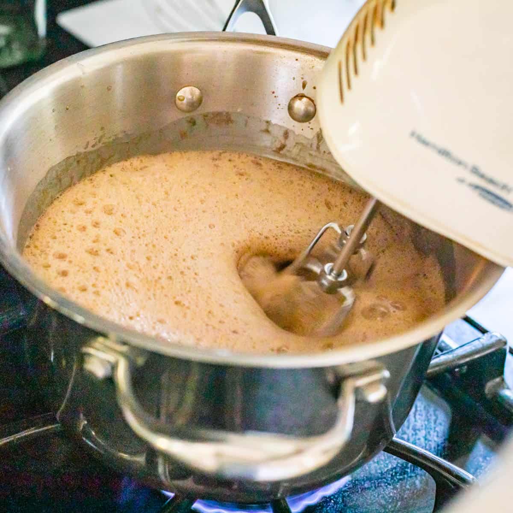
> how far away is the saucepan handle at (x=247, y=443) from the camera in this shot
About 37.0 cm.
